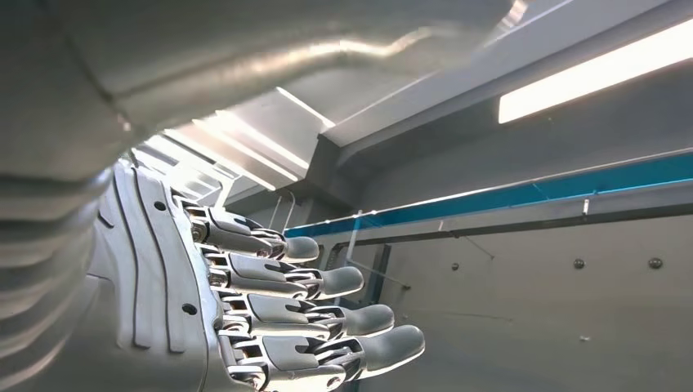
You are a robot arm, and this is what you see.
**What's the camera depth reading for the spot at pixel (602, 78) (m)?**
1.62

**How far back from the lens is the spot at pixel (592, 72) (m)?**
1.65

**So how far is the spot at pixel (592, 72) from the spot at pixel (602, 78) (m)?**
0.06

